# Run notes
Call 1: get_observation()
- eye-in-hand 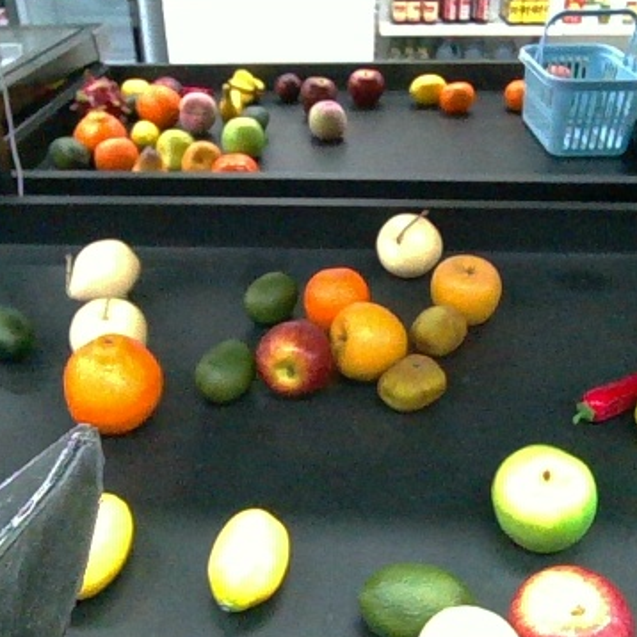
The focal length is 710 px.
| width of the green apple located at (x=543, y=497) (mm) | 81 |
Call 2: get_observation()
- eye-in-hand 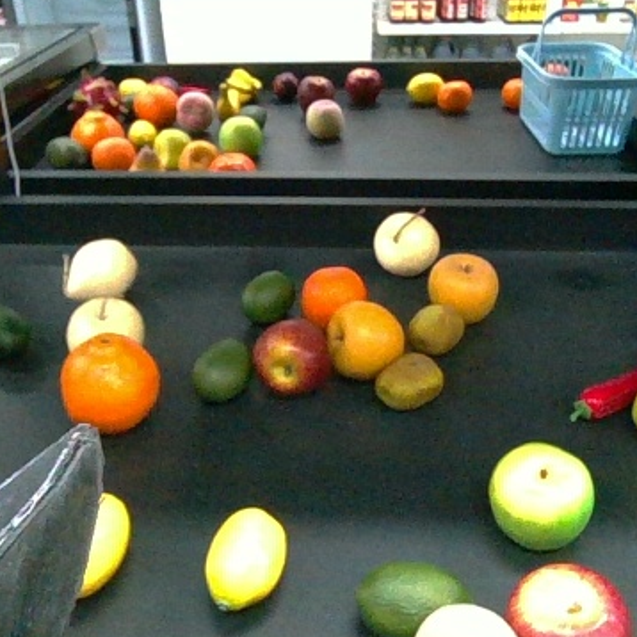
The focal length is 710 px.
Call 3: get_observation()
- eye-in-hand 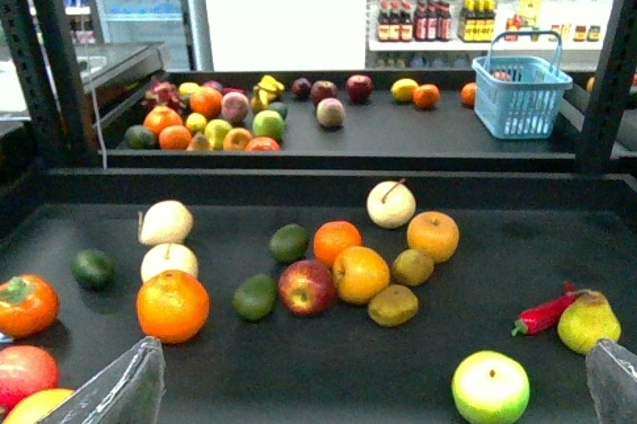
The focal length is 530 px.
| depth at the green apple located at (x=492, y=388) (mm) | 561 |
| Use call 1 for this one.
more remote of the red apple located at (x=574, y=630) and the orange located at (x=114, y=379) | orange |
